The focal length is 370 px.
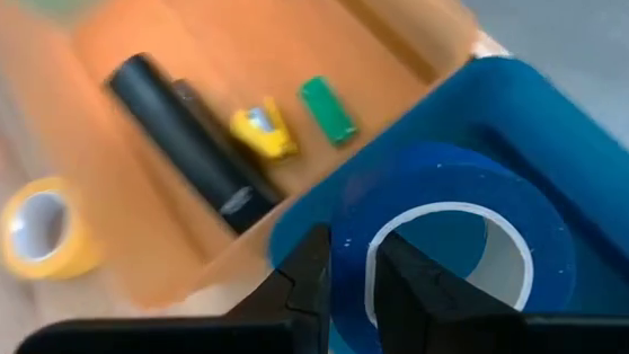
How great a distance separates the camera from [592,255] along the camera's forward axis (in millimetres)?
172

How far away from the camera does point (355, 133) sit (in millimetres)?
203

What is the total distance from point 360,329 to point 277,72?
0.174 m

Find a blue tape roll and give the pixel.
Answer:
(446, 241)

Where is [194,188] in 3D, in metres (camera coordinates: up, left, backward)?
(-0.006, 0.059, -0.181)

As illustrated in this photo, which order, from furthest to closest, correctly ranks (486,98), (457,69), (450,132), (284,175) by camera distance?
(284,175), (450,132), (486,98), (457,69)

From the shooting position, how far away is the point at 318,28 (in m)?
0.228

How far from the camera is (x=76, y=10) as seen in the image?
273 mm

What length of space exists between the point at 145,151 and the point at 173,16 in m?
0.100

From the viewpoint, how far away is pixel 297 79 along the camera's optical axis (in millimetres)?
223

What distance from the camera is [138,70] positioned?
0.184 meters

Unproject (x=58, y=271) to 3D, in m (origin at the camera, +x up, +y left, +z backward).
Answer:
(-0.055, 0.149, -0.211)

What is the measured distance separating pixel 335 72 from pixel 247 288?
135mm

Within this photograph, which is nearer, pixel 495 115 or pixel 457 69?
pixel 457 69

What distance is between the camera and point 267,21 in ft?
0.781

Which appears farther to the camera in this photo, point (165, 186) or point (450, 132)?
point (165, 186)

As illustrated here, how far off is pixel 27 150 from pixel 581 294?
35.0cm

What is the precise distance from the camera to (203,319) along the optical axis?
0.120 ft
